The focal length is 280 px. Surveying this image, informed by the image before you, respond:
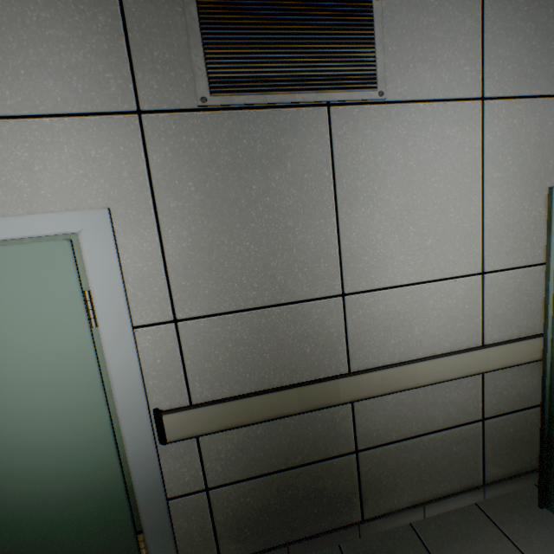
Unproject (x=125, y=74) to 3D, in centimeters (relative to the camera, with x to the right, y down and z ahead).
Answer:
(-68, -91, 125)

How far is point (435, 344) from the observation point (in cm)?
172

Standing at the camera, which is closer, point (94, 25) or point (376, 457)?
point (94, 25)

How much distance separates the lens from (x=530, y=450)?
198cm

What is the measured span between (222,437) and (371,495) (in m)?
1.07

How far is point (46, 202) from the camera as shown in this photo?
126cm

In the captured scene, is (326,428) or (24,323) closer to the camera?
(24,323)

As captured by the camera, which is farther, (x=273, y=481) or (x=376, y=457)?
(x=376, y=457)

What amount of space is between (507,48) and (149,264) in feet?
7.51

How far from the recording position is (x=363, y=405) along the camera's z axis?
5.54 ft

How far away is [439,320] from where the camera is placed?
1706 mm

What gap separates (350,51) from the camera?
139 centimetres

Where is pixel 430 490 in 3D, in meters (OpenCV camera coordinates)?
(1.04, 1.44, 1.87)

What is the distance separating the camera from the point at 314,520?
1.73 meters

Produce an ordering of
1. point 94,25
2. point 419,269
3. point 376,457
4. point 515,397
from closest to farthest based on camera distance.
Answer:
point 94,25 < point 419,269 < point 376,457 < point 515,397

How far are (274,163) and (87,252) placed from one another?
994 millimetres

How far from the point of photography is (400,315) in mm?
1653

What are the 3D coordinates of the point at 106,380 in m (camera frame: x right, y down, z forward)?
(-0.86, 0.52, 1.40)

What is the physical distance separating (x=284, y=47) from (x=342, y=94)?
1.17ft

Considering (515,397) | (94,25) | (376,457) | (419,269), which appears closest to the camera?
(94,25)

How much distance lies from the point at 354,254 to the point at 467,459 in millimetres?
1654

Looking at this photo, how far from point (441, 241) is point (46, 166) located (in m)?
2.07

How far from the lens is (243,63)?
1.31m
